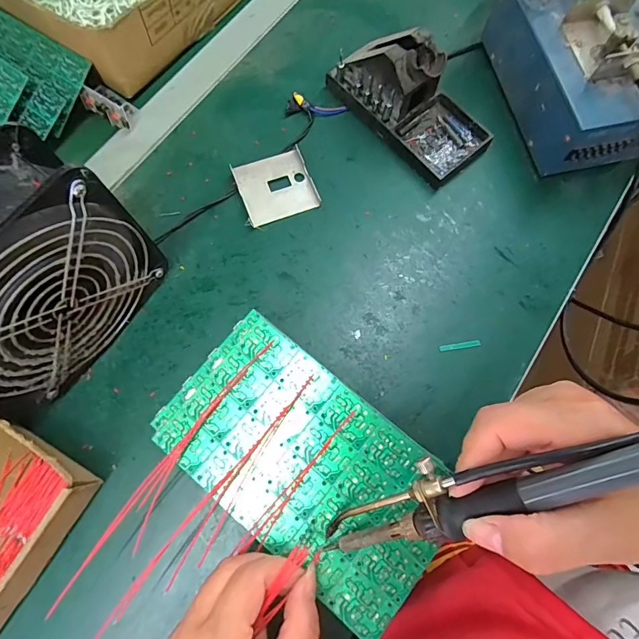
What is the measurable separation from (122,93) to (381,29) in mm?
287

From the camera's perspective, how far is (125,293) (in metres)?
0.32

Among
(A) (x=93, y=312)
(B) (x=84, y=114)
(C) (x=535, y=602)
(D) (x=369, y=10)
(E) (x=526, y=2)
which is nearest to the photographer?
(C) (x=535, y=602)

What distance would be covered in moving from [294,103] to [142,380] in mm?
304

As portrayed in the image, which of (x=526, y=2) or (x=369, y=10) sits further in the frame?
(x=369, y=10)

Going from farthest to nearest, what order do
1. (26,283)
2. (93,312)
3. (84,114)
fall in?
1. (84,114)
2. (93,312)
3. (26,283)

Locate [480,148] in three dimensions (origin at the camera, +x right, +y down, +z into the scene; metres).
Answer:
(0.157, -0.167, 0.394)

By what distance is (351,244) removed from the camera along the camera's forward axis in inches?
14.72

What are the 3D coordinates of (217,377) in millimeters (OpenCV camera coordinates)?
(-67, 38, 267)

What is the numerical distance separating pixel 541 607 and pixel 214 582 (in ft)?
0.54

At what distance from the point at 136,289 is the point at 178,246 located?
0.206ft

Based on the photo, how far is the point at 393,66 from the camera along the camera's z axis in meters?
0.35

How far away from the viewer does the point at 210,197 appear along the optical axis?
0.39 m

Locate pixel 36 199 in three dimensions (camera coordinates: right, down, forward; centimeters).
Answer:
(-15.1, -6.4, 21.8)

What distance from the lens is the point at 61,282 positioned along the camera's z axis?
0.26 metres

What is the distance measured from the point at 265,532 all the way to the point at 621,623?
180 millimetres

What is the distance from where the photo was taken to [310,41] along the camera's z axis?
44.3cm

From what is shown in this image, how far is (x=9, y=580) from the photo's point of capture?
257 millimetres

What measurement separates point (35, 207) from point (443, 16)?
0.48 m

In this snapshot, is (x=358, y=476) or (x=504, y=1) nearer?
(x=358, y=476)

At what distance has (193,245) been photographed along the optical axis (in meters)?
0.37

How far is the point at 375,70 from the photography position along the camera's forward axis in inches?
14.55

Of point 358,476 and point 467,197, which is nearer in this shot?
point 358,476
